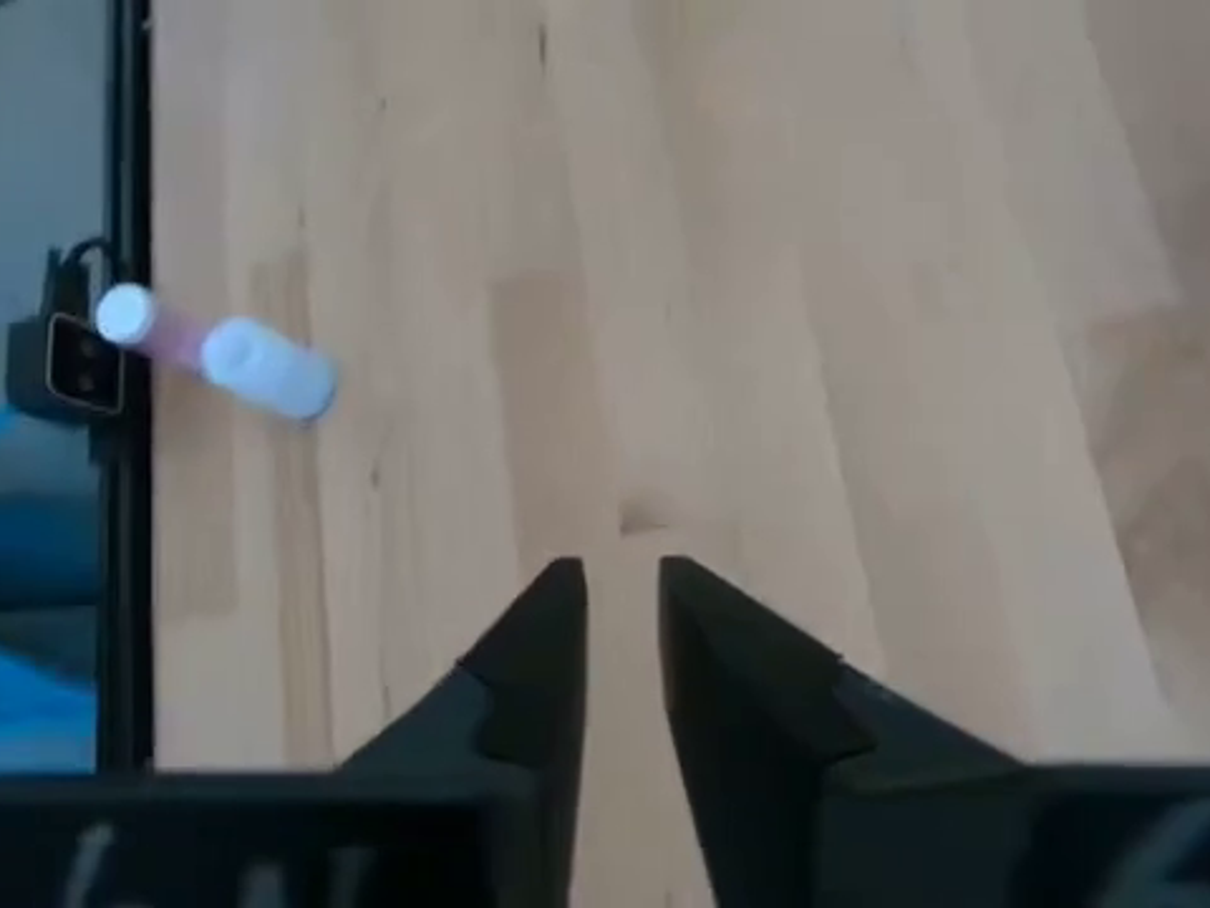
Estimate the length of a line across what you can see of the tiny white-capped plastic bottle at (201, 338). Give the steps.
True size ≈ 11.0 cm
Opposite edges: (104, 296), (335, 397)
Size in pixels = √((335 - 104)² + (397 - 296)²) = 252 px
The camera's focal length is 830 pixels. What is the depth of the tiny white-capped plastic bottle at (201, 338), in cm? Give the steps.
Depth = focal length × true size / size in pixels = 830 × 11.0 / 252 = 36.2 cm
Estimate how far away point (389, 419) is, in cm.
39.2
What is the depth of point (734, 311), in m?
0.362
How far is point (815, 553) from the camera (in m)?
0.333
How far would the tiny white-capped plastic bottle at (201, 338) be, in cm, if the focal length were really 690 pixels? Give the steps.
Depth = focal length × true size / size in pixels = 690 × 11.0 / 252 = 30.1 cm
